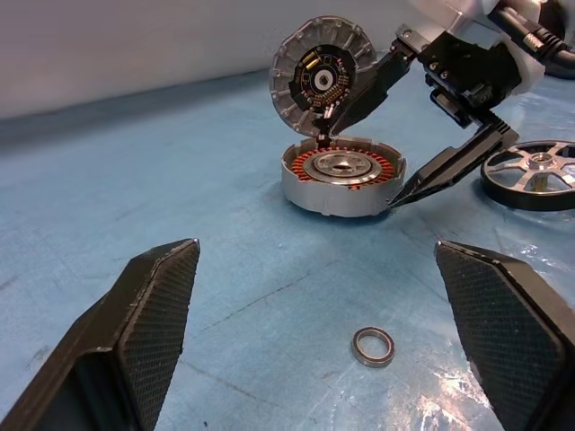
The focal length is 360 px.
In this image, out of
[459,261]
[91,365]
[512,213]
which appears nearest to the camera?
[91,365]

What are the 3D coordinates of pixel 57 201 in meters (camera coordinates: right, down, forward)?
(-0.192, -0.015, 0.293)

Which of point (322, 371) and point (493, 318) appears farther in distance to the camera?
point (322, 371)

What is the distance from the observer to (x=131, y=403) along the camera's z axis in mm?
65

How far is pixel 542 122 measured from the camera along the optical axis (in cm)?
43.3

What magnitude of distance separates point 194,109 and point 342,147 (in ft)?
0.852

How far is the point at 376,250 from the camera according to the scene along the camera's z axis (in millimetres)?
229

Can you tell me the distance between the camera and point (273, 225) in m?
0.254

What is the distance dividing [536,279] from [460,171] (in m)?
0.158

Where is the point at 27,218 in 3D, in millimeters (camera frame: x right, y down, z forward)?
(-203, 0, 273)

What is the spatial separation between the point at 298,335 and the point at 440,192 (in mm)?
186

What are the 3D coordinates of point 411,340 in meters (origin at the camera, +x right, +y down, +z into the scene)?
(0.062, 0.060, 0.174)

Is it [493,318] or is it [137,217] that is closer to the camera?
[493,318]

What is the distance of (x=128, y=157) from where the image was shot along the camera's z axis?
0.358 metres

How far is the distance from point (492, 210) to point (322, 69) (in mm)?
172

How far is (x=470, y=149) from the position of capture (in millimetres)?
213

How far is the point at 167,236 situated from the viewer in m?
0.247

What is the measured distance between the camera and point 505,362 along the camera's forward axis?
7.4 cm

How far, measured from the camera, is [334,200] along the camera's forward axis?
0.250 m

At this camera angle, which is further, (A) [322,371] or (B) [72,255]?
(B) [72,255]

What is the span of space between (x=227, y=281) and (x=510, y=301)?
0.160m

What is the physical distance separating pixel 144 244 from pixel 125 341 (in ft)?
0.631

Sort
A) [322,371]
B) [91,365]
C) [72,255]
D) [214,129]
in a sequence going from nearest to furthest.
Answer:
[91,365]
[322,371]
[72,255]
[214,129]
